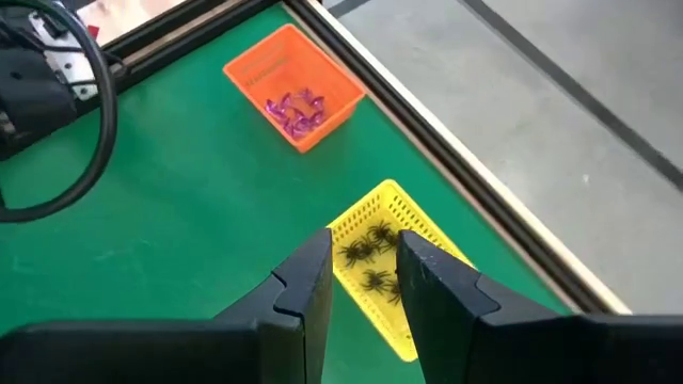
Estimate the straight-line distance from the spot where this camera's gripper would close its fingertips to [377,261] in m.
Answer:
0.306

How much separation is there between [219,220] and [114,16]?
0.392 meters

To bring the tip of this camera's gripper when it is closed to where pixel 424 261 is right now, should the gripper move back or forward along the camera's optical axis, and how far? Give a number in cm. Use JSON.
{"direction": "back", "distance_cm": 2.7}

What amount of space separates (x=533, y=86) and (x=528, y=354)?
5.552ft

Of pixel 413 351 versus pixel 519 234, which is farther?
pixel 519 234

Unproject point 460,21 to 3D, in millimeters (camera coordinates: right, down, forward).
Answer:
(554, -779, 1597)

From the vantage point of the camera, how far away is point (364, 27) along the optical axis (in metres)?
1.582

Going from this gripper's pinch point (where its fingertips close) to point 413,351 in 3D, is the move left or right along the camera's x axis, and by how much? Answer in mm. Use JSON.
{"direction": "right", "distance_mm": 60}

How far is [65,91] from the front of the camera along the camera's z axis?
0.281 meters

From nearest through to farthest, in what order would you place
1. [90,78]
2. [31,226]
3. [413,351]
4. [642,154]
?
[413,351], [31,226], [90,78], [642,154]

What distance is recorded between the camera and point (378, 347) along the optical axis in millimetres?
382

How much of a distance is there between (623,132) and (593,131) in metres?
0.123

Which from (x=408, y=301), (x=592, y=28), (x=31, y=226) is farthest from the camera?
(x=592, y=28)

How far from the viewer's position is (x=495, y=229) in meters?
0.424

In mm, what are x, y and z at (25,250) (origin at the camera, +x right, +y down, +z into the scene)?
(-384, 72, 420)

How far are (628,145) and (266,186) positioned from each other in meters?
1.555

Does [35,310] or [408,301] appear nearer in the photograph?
[408,301]

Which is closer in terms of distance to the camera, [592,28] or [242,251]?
[242,251]

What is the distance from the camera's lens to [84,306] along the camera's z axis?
39.8 centimetres

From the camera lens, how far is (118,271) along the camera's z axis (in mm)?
411

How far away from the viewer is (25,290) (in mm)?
404

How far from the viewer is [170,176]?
452 mm

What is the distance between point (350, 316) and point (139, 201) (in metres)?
0.300

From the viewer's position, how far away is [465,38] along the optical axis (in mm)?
1560

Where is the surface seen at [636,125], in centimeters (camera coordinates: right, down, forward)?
(120.9, -26.7, 140.6)

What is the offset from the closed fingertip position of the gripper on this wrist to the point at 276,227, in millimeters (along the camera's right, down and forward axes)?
(-88, 27, 319)

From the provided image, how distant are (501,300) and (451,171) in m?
0.406
